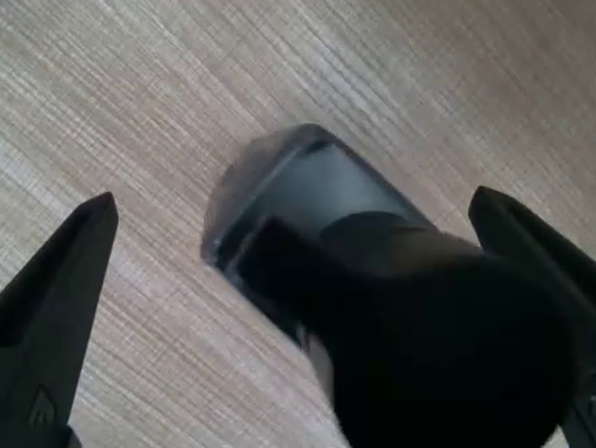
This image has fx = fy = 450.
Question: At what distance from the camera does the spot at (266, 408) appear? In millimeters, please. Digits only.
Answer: 188

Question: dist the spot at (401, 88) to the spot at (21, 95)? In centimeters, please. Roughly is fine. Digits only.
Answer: 13

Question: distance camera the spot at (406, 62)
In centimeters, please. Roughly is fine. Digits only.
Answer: 17

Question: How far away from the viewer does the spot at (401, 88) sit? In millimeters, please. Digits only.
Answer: 169

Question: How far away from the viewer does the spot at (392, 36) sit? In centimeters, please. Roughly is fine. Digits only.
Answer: 16

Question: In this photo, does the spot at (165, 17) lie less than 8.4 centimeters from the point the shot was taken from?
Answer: no

